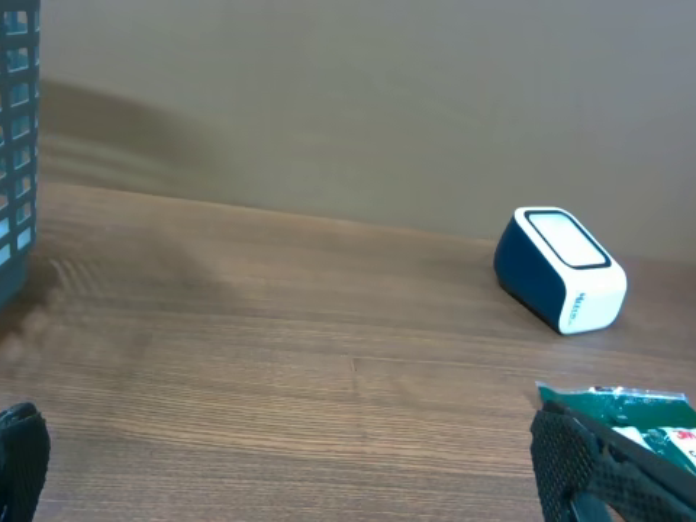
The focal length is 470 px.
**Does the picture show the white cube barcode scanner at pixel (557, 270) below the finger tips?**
no

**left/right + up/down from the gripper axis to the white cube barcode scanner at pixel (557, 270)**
right: 254 millimeters, then down: 133 millimeters

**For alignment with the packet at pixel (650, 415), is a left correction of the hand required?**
no

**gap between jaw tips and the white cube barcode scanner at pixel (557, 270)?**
around 438 millimeters

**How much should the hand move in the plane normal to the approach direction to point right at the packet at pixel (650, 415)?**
right: 280 millimeters, then down: 196 millimeters

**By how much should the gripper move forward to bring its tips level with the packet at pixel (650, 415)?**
around 204 millimeters

